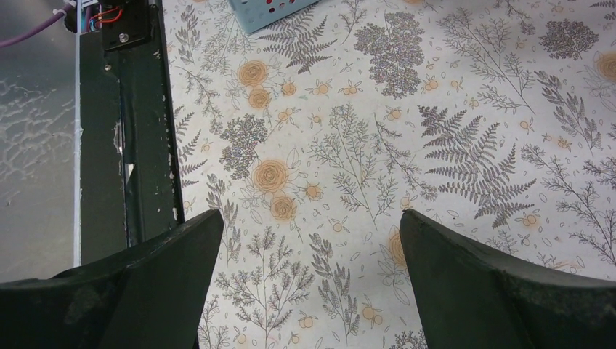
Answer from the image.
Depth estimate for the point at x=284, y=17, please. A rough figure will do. About 44 centimeters.
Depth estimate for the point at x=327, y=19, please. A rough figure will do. About 43 centimeters.
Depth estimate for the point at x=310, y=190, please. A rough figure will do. About 35 centimeters.
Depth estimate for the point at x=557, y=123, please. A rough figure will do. About 34 centimeters.
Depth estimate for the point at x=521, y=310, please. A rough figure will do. About 6 centimeters.
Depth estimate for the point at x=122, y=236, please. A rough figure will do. About 36 centimeters.
